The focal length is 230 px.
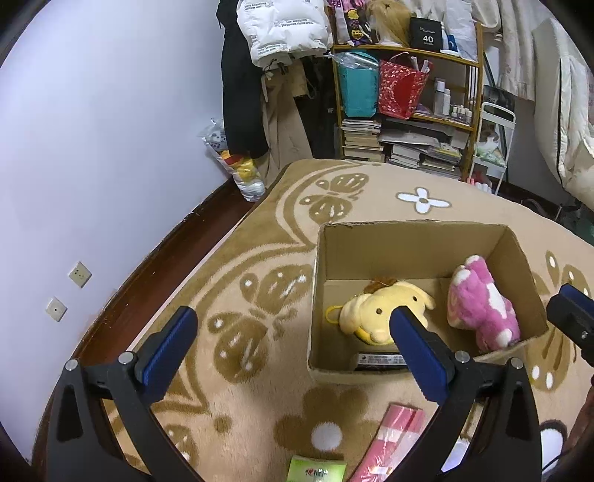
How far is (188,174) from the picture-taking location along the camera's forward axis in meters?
1.023

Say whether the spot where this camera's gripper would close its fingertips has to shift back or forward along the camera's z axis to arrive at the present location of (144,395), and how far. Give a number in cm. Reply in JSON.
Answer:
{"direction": "back", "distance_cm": 8.1}

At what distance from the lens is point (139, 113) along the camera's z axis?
26.49 inches

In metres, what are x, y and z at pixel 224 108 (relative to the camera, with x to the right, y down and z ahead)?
(-0.322, -0.617, 0.892)

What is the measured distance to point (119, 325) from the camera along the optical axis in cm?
79.8

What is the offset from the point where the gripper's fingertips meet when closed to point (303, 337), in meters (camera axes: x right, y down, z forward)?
(0.012, 0.082, 0.132)

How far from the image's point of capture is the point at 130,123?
660mm

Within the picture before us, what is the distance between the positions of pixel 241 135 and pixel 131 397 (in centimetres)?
106.4

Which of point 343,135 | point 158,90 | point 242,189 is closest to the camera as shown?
point 158,90

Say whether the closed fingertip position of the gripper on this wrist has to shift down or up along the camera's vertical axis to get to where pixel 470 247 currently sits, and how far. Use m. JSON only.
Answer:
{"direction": "up", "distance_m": 0.028}

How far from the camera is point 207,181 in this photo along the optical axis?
1152 mm

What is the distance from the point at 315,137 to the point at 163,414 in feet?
3.966

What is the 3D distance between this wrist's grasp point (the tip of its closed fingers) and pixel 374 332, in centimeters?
13.6

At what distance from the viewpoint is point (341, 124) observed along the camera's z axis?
0.996 metres

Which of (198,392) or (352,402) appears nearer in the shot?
(352,402)

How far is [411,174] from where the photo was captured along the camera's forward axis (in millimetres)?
484

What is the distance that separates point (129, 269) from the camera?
2.860 feet

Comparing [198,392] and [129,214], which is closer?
[198,392]

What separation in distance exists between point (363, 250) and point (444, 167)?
1065mm

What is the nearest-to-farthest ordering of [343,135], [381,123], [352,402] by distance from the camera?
[352,402] → [381,123] → [343,135]

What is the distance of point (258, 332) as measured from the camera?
0.929ft

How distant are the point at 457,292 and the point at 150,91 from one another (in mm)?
1136

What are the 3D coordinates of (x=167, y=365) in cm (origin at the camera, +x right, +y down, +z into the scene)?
(-4.9, 4.8, 7.0)

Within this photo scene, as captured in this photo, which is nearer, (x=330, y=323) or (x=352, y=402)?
(x=352, y=402)

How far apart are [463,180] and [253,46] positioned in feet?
3.689

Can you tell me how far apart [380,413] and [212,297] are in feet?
0.933

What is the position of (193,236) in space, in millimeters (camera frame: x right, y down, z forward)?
(-541, -31, 1157)
